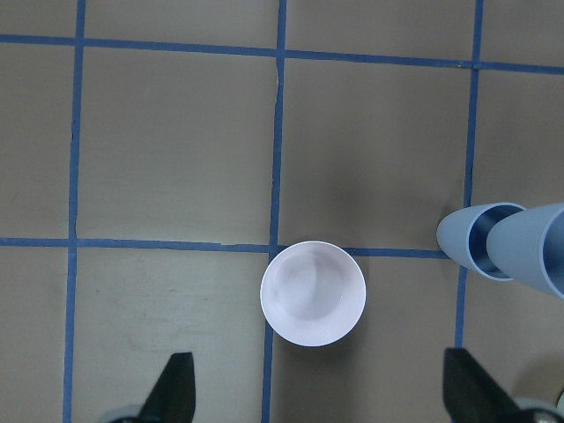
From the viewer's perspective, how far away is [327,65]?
0.502 m

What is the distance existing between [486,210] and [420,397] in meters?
0.259

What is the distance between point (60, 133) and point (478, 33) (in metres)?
0.529

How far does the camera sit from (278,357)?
50.6 cm

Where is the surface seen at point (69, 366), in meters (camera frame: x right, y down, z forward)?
(-0.263, 0.189, 0.493)

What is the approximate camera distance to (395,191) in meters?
0.510

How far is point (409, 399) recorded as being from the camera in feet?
1.691

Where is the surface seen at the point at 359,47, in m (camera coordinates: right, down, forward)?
(0.092, -0.202, 0.504)

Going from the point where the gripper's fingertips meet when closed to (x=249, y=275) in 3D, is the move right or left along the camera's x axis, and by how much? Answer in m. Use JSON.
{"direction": "left", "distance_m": 0.056}

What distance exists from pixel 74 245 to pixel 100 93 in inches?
7.28

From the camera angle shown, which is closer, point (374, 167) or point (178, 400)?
point (178, 400)

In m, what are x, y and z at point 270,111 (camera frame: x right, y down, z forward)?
(-0.019, -0.122, 0.500)

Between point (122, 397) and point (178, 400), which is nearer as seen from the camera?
point (178, 400)

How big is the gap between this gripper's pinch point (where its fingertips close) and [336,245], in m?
0.351

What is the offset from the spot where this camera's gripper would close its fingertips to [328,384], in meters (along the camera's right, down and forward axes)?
(0.041, 0.159, 0.349)

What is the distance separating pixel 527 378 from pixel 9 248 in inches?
26.26

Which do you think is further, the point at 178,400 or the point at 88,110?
the point at 88,110

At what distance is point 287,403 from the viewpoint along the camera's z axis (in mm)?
507

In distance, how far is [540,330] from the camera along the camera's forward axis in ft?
1.717

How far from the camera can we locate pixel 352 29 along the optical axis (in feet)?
1.650

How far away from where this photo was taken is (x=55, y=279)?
0.490 meters

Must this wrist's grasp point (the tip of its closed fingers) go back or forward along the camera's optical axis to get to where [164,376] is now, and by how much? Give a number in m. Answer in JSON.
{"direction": "back", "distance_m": 0.033}

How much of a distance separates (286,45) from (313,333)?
13.84 inches

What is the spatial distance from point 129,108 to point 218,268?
0.221m

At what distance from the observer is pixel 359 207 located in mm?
508
